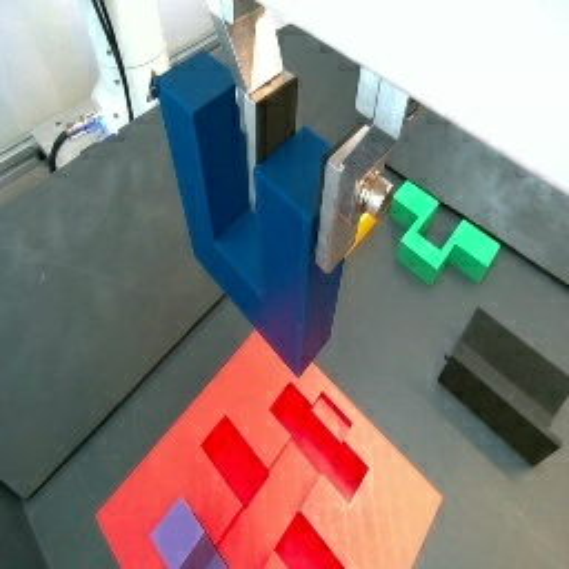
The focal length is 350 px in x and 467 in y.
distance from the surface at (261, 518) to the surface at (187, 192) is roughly 24.1 cm
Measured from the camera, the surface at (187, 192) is 20.7 cm away.
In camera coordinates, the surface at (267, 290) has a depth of 18.7 cm.
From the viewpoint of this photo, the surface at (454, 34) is 6.4 cm away.
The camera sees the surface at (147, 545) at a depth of 30.7 cm.
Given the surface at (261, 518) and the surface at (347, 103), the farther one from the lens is the surface at (347, 103).
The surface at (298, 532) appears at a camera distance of 34.7 cm.
